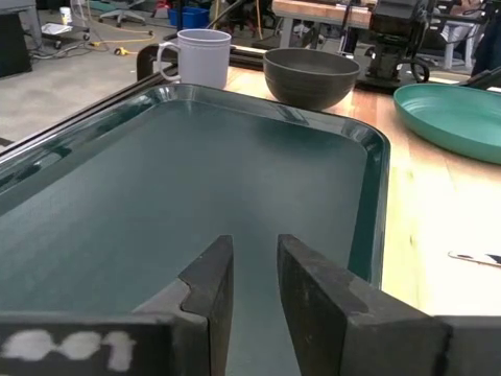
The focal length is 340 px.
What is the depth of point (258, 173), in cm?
37.6
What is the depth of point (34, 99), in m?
2.496
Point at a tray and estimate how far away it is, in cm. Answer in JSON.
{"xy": [69, 228], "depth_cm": 28.3}
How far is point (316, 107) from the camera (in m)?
0.526
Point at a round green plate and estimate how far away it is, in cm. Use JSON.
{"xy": [491, 126], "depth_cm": 53.9}
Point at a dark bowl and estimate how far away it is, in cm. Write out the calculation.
Location: (310, 74)
Edges: (265, 74), (354, 83)
Size in pixels = √((354 - 265)² + (83 - 74)²) = 89 px
True size ≈ 13.4 cm
Depth = focal length · true size / size in pixels = 340 · 13.4 / 89 = 51.2 cm
